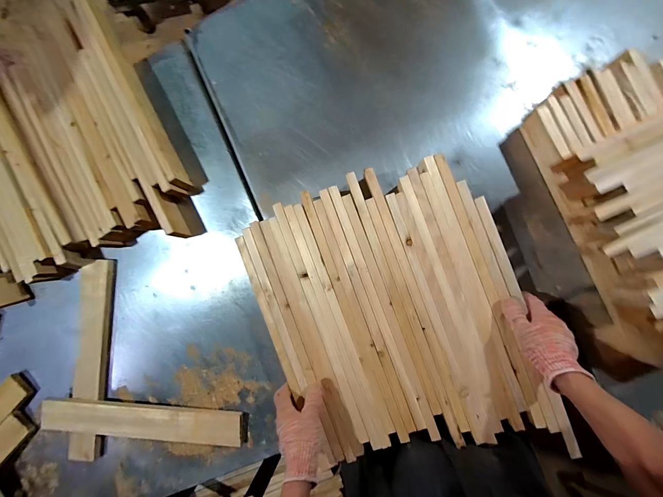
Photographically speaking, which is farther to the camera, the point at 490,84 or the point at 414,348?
the point at 490,84

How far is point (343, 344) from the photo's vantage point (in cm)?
56.1

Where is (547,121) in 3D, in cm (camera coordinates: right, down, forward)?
(40.2, -23.6, 53.2)

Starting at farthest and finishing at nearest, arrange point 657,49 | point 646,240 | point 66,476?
point 66,476 > point 657,49 > point 646,240

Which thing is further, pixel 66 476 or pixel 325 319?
pixel 66 476

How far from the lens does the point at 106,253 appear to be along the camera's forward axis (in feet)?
2.314

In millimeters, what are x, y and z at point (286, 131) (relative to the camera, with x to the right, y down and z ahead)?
(-105, -272, 669)

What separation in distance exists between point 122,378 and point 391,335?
66.6 cm

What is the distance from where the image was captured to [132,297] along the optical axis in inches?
27.72

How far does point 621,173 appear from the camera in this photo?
44.1 cm

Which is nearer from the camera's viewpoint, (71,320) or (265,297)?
(265,297)

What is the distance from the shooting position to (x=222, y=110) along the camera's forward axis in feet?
2.245

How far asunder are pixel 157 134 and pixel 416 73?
0.589 m

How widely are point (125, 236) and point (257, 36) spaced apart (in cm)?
57.1

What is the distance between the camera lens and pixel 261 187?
0.664 metres

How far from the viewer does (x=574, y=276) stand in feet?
1.862

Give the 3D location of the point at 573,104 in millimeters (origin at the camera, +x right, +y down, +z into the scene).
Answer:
(442, -263, 522)

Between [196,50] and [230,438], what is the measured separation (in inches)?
35.97

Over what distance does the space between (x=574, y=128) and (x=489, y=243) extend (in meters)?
0.254

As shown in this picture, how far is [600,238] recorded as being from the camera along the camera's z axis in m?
0.463

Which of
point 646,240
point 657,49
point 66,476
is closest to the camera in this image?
point 646,240

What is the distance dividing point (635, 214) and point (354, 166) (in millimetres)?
480

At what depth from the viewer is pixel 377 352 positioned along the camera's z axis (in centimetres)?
55.2
